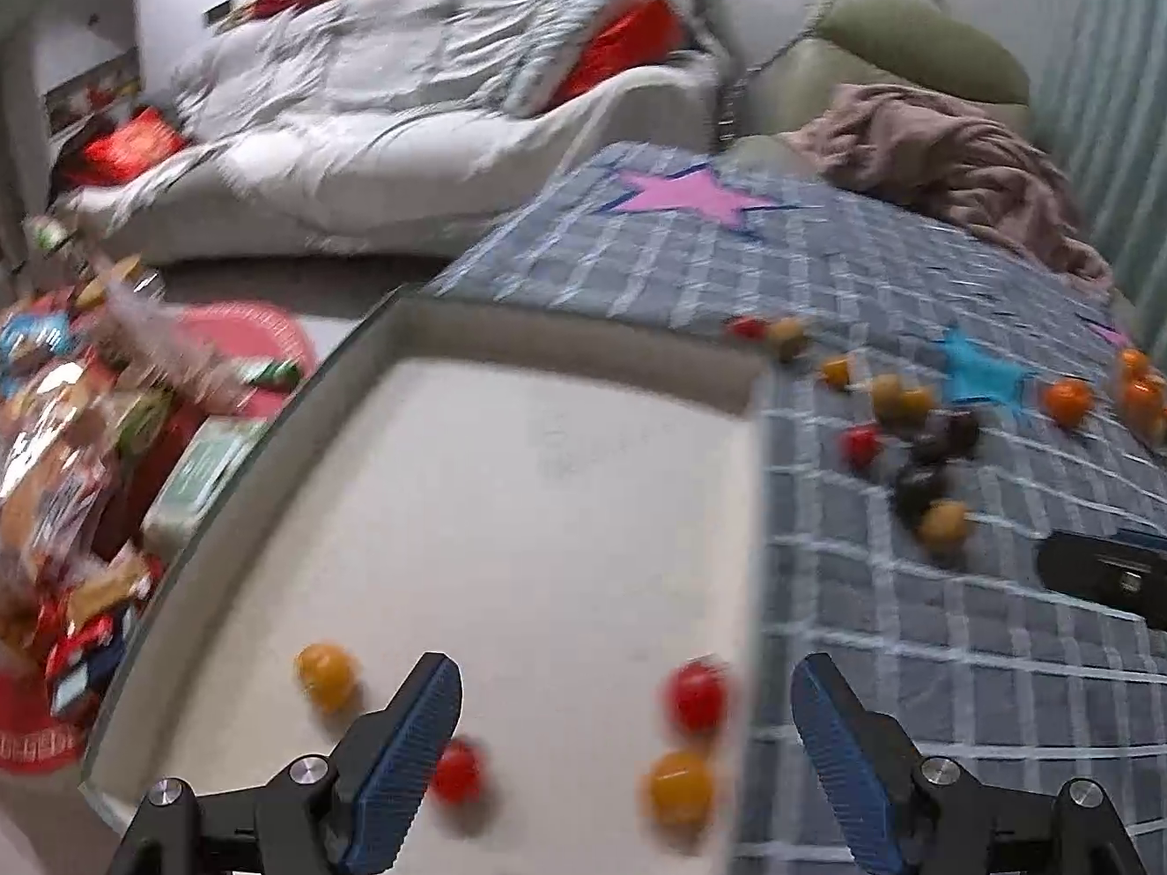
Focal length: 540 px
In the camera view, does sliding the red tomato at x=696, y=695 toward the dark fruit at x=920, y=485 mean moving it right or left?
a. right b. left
a.
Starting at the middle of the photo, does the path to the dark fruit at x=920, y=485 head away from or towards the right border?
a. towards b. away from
a.
